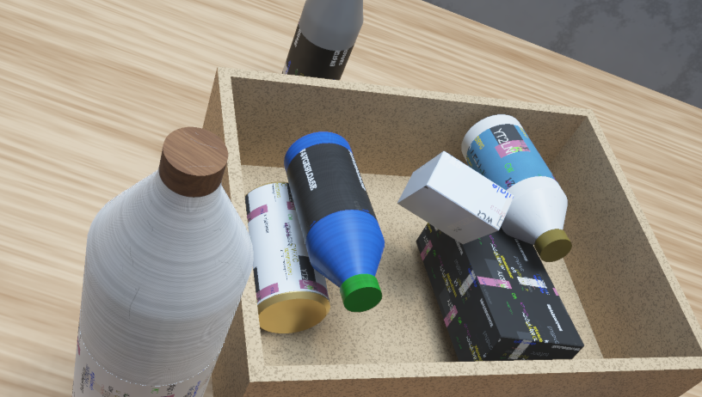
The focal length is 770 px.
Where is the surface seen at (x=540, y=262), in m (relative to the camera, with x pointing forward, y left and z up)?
(0.717, -0.177, -0.060)

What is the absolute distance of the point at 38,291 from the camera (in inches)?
24.50

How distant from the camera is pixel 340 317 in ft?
2.276

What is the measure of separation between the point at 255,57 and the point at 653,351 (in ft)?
1.719

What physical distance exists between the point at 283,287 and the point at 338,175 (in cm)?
10.1

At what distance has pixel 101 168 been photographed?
71.8 centimetres

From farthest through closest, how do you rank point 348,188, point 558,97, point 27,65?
point 558,97 → point 27,65 → point 348,188

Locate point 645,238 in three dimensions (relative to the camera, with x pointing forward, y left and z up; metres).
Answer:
(0.715, -0.275, -0.037)

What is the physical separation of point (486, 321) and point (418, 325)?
0.096 metres

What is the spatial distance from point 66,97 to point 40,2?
5.70 inches

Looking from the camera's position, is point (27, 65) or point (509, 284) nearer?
point (509, 284)

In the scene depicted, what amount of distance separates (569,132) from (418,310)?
264mm

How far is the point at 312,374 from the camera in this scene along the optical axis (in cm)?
51.7

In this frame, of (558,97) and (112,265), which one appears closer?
(112,265)

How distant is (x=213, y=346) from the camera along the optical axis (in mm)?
438

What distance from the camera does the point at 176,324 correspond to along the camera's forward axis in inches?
15.34

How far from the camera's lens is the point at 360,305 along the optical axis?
578mm

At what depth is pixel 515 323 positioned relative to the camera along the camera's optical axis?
63.3 centimetres

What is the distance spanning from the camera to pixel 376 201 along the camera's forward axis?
0.797m

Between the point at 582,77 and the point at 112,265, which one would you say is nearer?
the point at 112,265

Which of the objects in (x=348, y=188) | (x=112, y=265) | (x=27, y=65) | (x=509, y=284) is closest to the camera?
(x=112, y=265)

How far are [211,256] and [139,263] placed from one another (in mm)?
34

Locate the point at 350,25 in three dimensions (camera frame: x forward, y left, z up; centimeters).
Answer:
(73.4, 0.0, 16.6)
